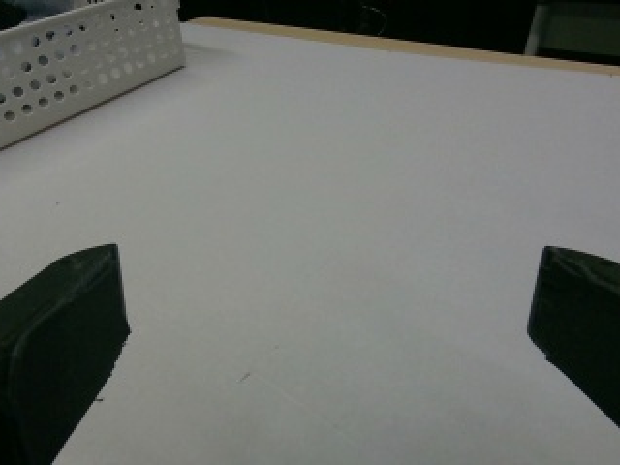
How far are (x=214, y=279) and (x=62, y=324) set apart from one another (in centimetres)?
15.6

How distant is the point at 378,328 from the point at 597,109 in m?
0.269

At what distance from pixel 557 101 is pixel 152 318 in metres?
0.341

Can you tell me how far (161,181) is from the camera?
0.955ft

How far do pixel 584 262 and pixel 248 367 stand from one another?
13.5 centimetres

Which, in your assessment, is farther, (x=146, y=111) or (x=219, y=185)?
(x=146, y=111)

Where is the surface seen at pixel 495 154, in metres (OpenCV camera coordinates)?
(0.125, -0.053, 0.292)

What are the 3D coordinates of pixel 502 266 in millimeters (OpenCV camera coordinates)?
(96, 17, 215)

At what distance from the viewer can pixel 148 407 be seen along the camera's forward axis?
166 mm

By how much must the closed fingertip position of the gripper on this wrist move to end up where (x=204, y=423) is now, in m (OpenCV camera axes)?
(-0.044, 0.068, 0.048)

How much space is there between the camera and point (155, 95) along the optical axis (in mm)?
407

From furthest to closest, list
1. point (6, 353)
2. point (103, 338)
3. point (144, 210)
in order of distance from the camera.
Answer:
point (144, 210) → point (103, 338) → point (6, 353)

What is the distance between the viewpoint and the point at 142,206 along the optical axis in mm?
270

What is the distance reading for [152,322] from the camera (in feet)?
0.651

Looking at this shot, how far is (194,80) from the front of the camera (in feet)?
1.420

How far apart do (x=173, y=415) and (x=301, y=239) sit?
0.113m

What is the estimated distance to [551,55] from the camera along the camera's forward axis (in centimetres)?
144.3

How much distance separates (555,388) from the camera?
0.166 meters

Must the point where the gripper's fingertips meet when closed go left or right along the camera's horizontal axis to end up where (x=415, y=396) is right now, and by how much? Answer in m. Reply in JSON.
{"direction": "right", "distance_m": 0.038}

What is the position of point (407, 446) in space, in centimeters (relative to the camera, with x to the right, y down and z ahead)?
(3.5, 7.6, 15.2)

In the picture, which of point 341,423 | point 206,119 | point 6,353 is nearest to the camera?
point 6,353

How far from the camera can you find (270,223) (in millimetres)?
249

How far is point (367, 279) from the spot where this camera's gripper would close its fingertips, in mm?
104

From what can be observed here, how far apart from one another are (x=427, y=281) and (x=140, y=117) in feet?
0.974

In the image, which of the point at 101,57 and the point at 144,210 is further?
the point at 101,57

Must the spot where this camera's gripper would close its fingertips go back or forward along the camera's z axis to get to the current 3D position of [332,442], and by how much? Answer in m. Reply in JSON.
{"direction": "forward", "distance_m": 0.041}

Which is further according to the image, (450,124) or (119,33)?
(119,33)
